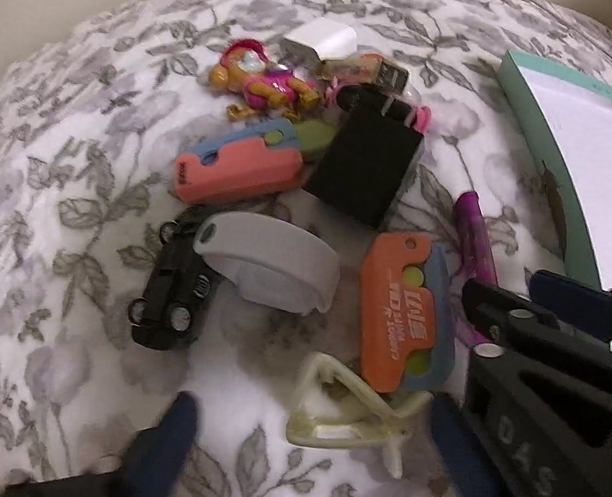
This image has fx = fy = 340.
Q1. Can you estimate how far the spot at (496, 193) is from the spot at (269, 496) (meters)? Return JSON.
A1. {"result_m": 0.203}

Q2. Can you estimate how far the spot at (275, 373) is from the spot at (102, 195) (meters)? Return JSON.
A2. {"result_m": 0.168}

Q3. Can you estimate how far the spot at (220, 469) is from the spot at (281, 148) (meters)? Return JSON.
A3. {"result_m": 0.164}

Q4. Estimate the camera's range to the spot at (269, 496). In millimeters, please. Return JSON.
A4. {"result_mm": 122}

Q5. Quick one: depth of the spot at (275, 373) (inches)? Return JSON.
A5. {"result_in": 5.8}

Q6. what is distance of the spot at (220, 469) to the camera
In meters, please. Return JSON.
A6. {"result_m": 0.129}

